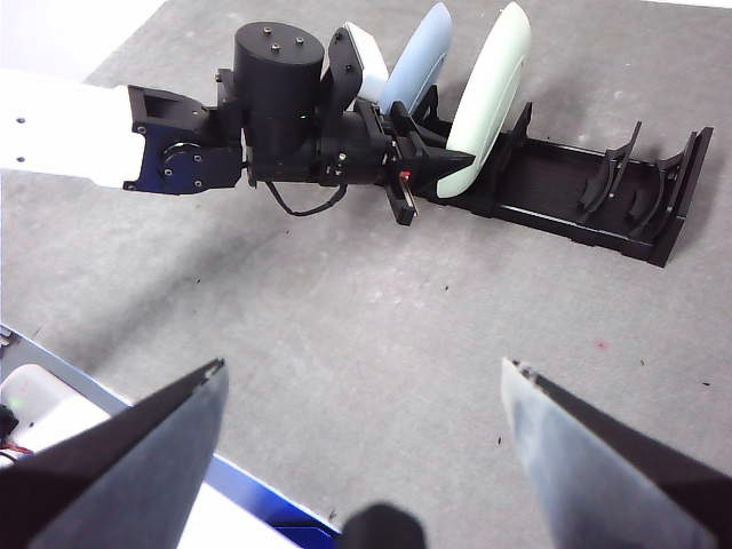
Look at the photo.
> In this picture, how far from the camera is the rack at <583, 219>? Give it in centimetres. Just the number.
53
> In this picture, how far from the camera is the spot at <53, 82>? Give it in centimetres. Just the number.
35
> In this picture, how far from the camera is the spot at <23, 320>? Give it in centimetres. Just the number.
65
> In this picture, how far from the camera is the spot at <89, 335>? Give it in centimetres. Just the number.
62
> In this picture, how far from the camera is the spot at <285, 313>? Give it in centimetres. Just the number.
58
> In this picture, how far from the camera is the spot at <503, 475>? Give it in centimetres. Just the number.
45
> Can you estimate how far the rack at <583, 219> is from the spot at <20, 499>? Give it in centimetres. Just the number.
54
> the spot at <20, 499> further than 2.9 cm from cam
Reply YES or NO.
YES.
